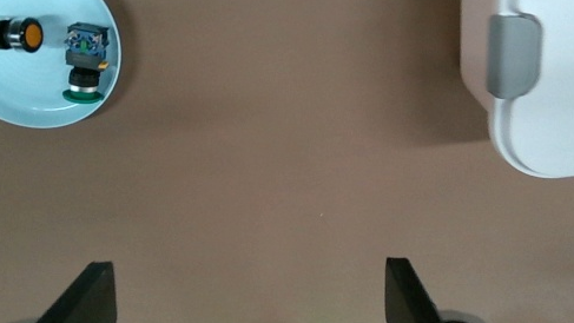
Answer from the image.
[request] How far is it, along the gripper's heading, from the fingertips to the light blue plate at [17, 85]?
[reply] Still 327mm.
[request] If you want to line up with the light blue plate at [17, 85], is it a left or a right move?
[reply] Left.
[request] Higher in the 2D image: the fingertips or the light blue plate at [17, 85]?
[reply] The light blue plate at [17, 85] is higher in the 2D image.
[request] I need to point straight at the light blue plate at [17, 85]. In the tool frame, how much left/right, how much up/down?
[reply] Move the gripper 274mm left and 45mm up.
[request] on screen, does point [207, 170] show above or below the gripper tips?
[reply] Point [207, 170] appears above the gripper tips in the photo.
